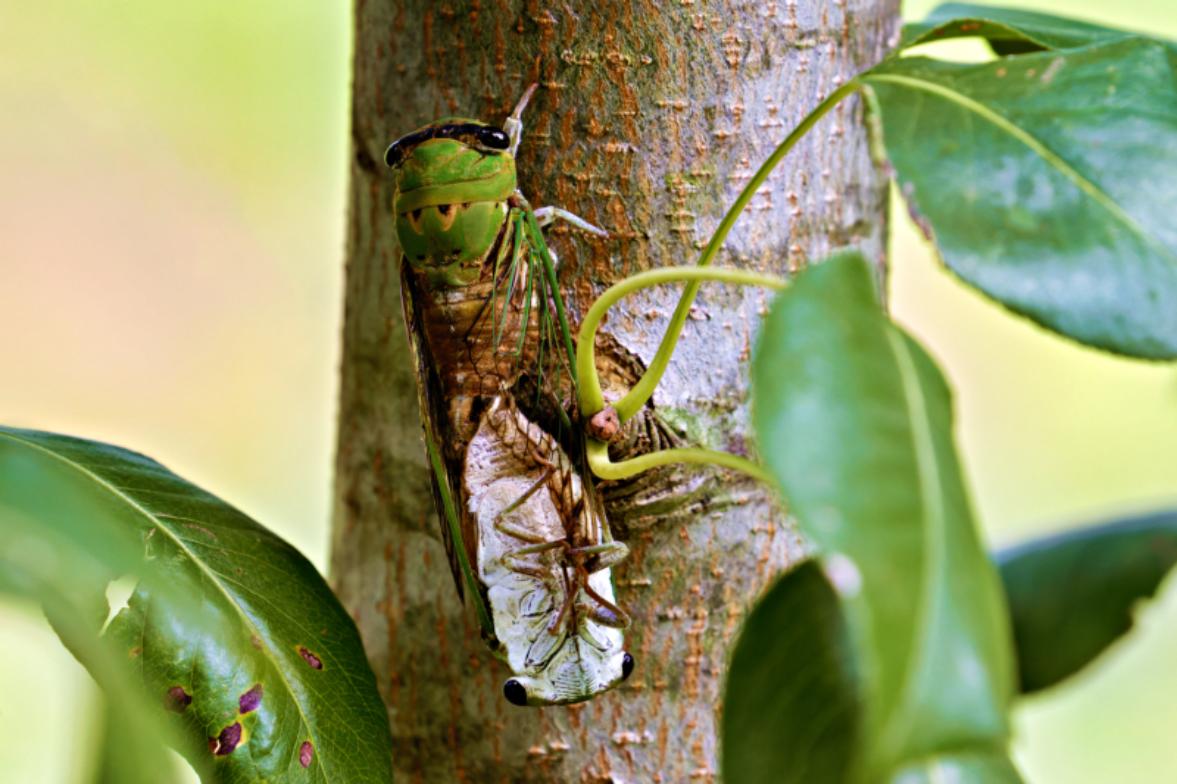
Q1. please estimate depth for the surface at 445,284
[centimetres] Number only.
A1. 17.0

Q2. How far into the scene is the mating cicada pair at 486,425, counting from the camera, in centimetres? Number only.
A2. 16.6

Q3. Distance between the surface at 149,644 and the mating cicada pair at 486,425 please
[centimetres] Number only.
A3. 4.9

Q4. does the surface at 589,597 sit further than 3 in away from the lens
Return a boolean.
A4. True

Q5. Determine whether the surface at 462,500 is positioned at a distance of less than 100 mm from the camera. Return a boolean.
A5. False

